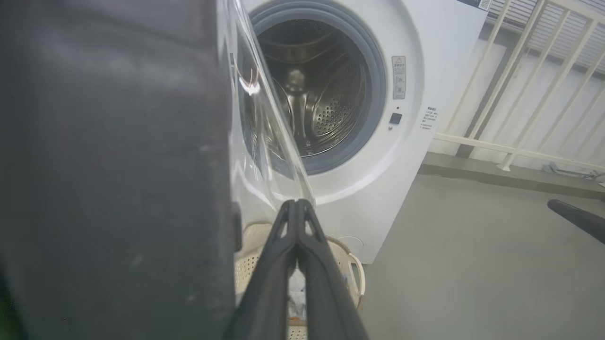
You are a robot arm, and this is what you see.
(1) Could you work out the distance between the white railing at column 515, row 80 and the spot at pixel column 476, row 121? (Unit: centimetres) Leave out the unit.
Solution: 28.5
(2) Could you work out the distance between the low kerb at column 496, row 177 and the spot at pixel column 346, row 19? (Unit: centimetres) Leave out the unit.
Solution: 146.6
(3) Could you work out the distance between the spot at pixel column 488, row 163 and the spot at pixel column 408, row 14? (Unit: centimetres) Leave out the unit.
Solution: 150.7
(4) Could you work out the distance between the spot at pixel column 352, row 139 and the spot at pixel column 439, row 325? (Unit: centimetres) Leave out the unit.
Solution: 51.4
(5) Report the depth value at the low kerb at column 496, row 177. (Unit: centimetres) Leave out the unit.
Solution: 134.1
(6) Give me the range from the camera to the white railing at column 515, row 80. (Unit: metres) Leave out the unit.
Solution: 1.180
